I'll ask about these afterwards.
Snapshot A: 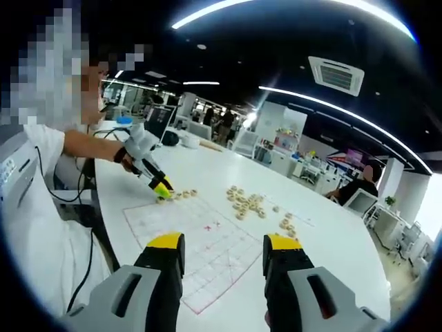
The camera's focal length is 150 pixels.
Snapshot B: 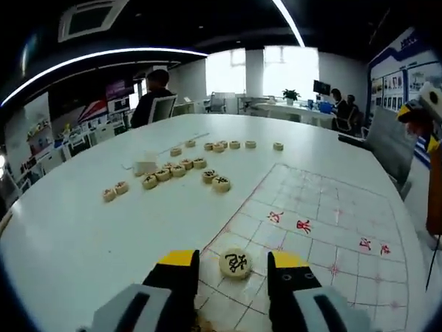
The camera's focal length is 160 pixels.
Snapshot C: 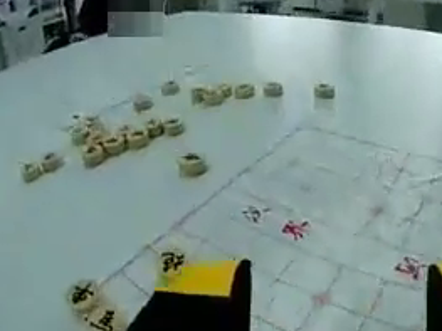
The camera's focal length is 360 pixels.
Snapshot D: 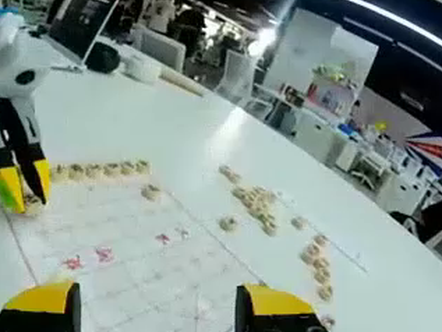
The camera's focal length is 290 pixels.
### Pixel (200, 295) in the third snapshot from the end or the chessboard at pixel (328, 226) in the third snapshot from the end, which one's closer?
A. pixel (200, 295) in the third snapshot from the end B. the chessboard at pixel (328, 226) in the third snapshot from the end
A. pixel (200, 295) in the third snapshot from the end

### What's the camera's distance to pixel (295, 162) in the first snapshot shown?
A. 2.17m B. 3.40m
B. 3.40m

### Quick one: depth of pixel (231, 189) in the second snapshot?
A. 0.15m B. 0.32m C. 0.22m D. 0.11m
C. 0.22m

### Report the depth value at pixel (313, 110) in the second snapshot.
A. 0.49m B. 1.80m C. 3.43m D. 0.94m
B. 1.80m

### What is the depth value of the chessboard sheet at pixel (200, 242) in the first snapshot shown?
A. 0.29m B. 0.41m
A. 0.29m

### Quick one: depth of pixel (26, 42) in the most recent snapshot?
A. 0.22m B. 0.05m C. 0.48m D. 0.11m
A. 0.22m

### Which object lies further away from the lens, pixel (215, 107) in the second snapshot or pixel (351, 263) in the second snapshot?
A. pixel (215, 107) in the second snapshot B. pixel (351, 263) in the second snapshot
A. pixel (215, 107) in the second snapshot

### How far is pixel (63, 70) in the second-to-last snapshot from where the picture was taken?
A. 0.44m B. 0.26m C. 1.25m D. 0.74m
D. 0.74m

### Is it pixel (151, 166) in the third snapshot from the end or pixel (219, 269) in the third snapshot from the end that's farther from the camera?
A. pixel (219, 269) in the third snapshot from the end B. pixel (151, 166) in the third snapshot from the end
B. pixel (151, 166) in the third snapshot from the end

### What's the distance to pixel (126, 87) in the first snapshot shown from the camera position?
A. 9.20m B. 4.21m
B. 4.21m

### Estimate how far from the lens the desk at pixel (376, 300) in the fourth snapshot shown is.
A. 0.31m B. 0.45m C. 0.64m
B. 0.45m

